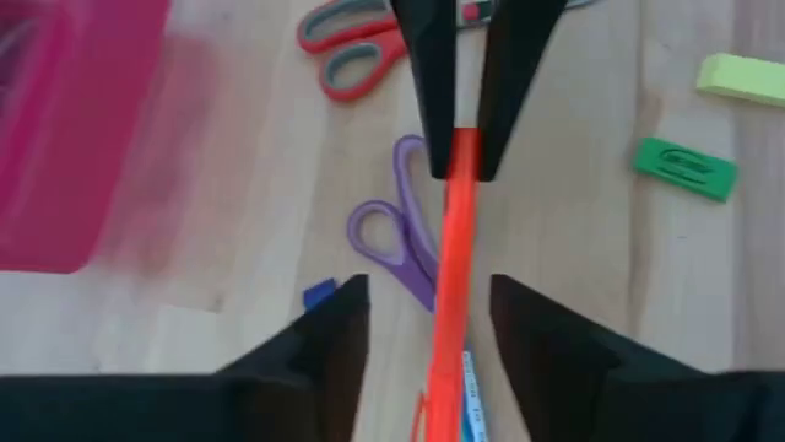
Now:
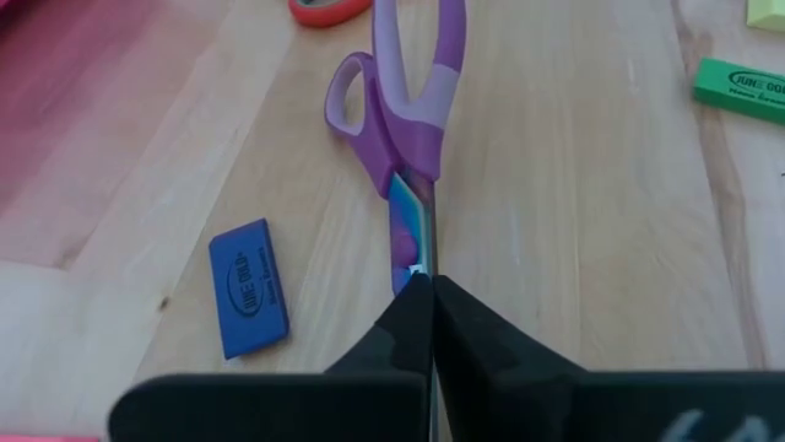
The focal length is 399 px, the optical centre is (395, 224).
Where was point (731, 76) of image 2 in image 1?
[662, 154]
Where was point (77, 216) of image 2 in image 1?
[214, 276]
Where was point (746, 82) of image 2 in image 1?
[672, 160]
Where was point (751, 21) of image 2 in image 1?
[698, 87]
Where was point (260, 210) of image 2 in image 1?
[329, 271]
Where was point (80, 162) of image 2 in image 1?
[202, 234]
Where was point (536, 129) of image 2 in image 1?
[513, 201]
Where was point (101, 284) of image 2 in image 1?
[243, 323]
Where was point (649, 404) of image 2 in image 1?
on the gripper
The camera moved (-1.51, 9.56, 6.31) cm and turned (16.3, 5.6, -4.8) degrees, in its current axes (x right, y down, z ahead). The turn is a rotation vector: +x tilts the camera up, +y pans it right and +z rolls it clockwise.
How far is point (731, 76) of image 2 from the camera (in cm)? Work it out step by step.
Match in image 1: (662, 154)
Lens distortion: small
Corrected for the turn = (662, 154) rotated by (-16.3, -5.6, 4.8) degrees = (608, 289)
Shift in y = 289 - 76 = 213 px
Pixels from centre = 289 - 224 = 65 px
Depth = (focal length · move down - pixels from centre · move ahead) / shift = (399 · 9.56 - 65 · 6.31) / 213 = (3814.44 - 410.15) / 213 = 3404.29 / 213 = 16.0 cm
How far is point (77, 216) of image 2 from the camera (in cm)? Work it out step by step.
Match in image 1: (214, 276)
Lens distortion: small
Corrected for the turn = (214, 276) rotated by (-16.3, -5.6, 4.8) degrees = (138, 386)
Shift in y = 386 - 216 = 170 px
Pixels from centre = 386 - 224 = 162 px
Depth = (focal length · move down - pixels from centre · move ahead) / shift = (399 · 9.56 - 162 · 6.31) / 170 = (3814.44 - 1022.22) / 170 = 2792.22 / 170 = 16.4 cm
